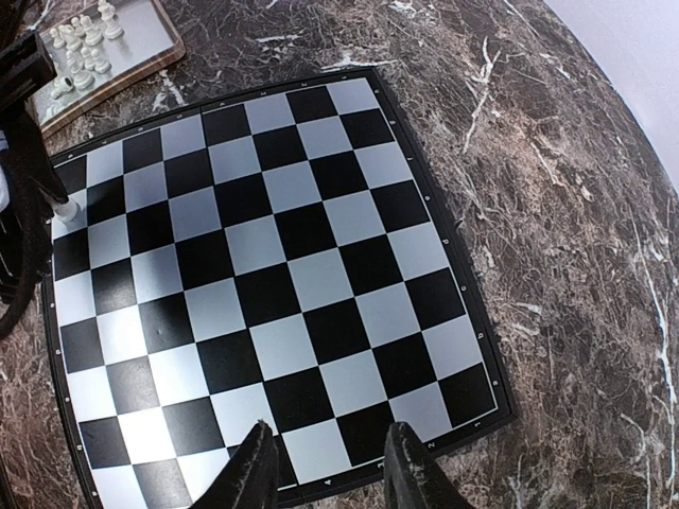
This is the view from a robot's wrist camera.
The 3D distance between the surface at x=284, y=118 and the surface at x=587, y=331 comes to 11.0 inches.
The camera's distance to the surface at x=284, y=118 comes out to 9.6 inches.
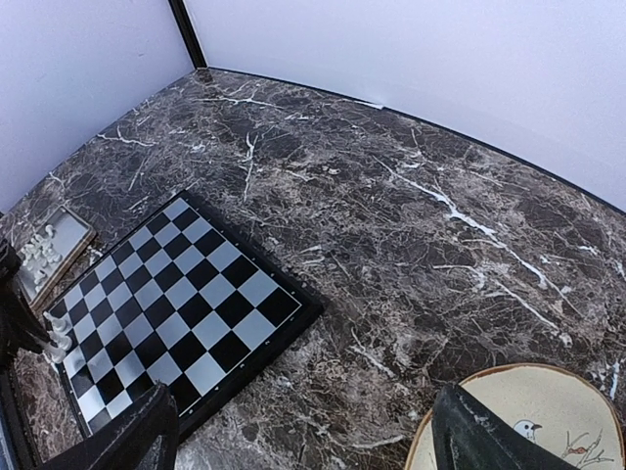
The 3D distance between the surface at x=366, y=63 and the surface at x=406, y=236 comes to 13.6 inches.
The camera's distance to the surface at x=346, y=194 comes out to 16.4 inches.
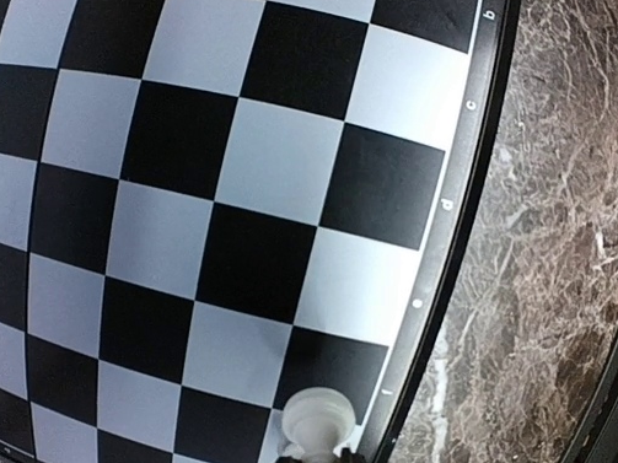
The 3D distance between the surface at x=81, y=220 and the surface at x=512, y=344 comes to 6.4 inches.
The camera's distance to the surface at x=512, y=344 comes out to 5.8 inches.
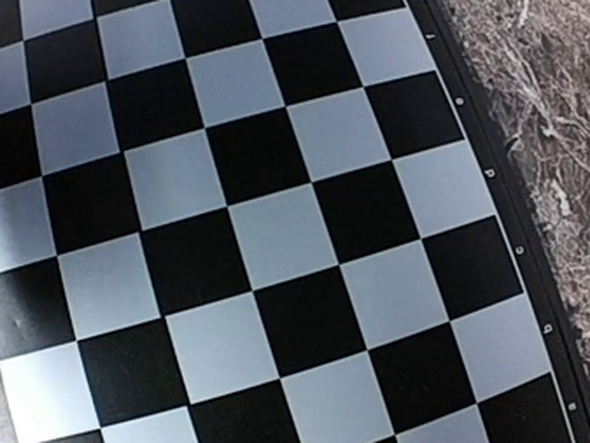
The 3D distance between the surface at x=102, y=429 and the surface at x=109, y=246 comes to 2.6 inches.
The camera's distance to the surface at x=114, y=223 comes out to 8.2 inches.
